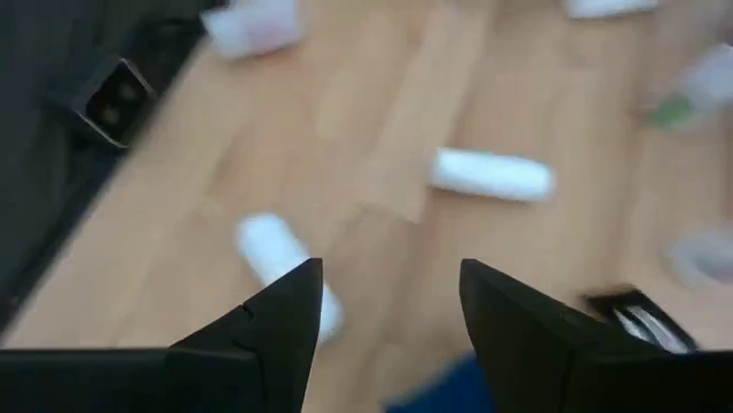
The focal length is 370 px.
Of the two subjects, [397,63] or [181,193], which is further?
[397,63]

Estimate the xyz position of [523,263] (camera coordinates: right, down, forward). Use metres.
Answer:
(0.107, 0.037, 0.246)

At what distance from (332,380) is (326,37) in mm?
242

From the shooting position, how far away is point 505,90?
0.284m

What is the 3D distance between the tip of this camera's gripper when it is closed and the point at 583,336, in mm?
54

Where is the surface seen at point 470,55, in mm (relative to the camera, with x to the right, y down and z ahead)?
(85, -120, 291)

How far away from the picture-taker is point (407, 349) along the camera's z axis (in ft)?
0.735

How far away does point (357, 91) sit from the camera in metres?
0.273

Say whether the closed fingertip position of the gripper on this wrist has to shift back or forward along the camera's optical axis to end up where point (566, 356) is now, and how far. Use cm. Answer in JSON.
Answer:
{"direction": "back", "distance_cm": 4.6}

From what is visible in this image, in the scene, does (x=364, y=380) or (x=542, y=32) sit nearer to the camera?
(x=364, y=380)

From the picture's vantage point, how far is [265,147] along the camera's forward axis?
25.5 cm

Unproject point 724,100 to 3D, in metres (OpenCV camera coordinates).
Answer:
(0.235, -0.070, 0.239)

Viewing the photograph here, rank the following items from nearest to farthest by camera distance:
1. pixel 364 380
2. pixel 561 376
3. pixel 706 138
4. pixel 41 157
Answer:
1. pixel 561 376
2. pixel 364 380
3. pixel 41 157
4. pixel 706 138

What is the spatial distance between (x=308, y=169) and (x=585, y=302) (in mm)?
202

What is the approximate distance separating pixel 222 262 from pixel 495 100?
0.744ft

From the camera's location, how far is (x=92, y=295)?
219mm

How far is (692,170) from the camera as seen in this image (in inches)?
10.96

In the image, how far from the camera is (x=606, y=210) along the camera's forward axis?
0.861 ft

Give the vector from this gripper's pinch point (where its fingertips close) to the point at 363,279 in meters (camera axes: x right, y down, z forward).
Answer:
(-0.010, 0.026, 0.125)

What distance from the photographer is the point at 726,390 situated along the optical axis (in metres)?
0.039

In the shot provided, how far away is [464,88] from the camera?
282 mm

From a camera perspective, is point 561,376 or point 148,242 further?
point 148,242

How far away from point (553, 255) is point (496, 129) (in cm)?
9.8

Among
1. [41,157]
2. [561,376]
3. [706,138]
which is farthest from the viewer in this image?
[706,138]

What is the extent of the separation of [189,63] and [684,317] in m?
0.385

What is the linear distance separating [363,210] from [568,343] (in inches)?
7.46

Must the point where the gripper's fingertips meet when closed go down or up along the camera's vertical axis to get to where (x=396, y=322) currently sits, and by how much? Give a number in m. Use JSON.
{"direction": "down", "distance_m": 0.052}
